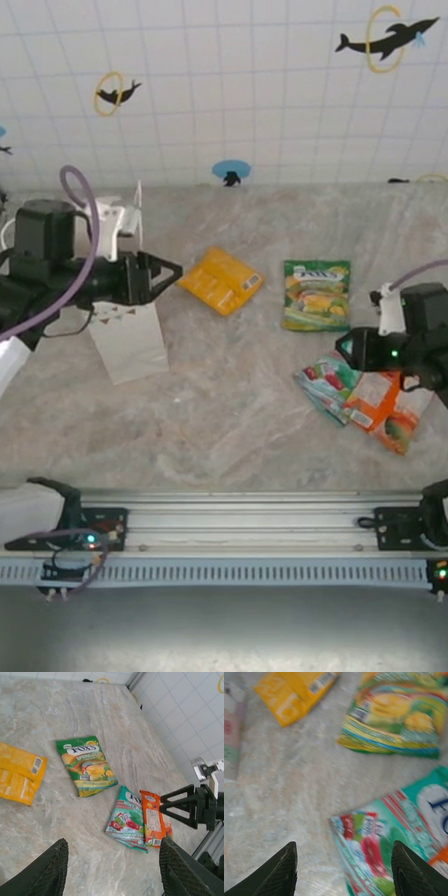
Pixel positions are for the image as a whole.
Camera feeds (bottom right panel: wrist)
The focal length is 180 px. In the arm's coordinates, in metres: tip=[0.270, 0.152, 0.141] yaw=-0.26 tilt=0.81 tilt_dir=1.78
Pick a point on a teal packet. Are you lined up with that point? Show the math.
Teal packet: at (400, 826)
Going straight down, the gripper lands at: (388, 841)
Gap right in the picture ≈ 0.013 m
Gap up in the picture ≈ 0.015 m
Picture right, in the arm's axes = (cos(yaw), sin(yaw)) = (cos(-0.26), sin(-0.26)) = (0.966, -0.257)
Picture up, in the arm's axes = (-sin(yaw), cos(yaw)) = (0.257, 0.966)
Move = gap right · picture right + gap up · picture up = 0.013 · (0.966, -0.257) + 0.015 · (0.257, 0.966) = (0.016, 0.011) m
Goal = tip + move = (0.270, 0.152) + (0.016, 0.011) = (0.286, 0.163) m
Distance to move = √(0.016² + 0.011²) = 0.019 m
Lined up (within 0.02 m)? 0.019 < 0.02, so yes
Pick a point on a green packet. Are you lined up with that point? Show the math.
Green packet: at (400, 714)
Going straight down, the gripper lands at: (388, 841)
Gap right in the picture ≈ 0.023 m
Gap up in the picture ≈ 0.139 m
Picture right, in the arm's axes = (cos(yaw), sin(yaw)) = (cos(-0.26), sin(-0.26)) = (0.966, -0.257)
Picture up, in the arm's axes = (-sin(yaw), cos(yaw)) = (0.257, 0.966)
Move = gap right · picture right + gap up · picture up = 0.023 · (0.966, -0.257) + 0.139 · (0.257, 0.966) = (0.058, 0.128) m
Goal = tip + move = (0.270, 0.152) + (0.058, 0.128) = (0.328, 0.280) m
Distance to move = √(0.058² + 0.128²) = 0.141 m
Lined up (within 0.02 m)? 0.141 ≥ 0.02, so no
